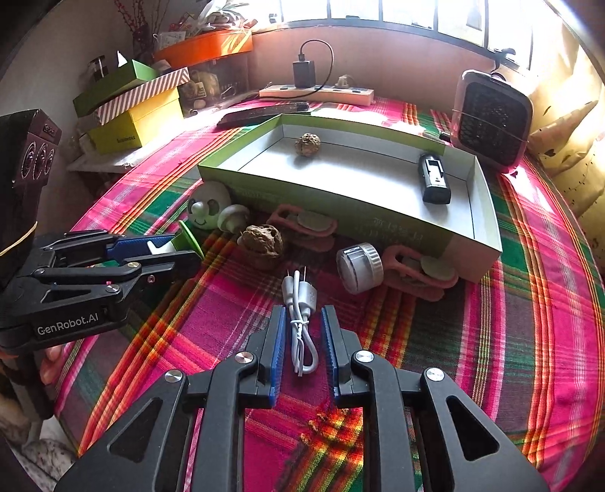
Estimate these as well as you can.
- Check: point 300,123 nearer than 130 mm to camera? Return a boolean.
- false
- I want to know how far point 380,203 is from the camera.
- 185 mm
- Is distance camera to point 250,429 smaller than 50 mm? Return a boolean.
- false
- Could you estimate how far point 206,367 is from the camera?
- 113 mm
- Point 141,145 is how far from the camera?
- 370 mm
